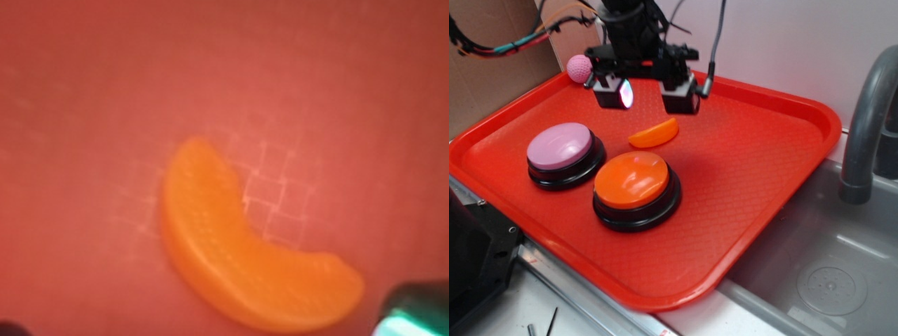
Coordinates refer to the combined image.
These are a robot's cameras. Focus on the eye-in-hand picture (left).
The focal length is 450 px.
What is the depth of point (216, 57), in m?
0.13
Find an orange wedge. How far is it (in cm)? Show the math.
Pixel: (245, 247)
Edges: (162, 183), (328, 327)
Size in pixels = sqrt((328 - 162)^2 + (327 - 183)^2) = 220 px
Physical size: about 5.3 cm
Depth = focal length * physical size / size in pixels = 450 * 5.3 / 220 = 10.8 cm
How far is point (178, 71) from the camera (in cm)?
13.0
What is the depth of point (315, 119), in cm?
13.0
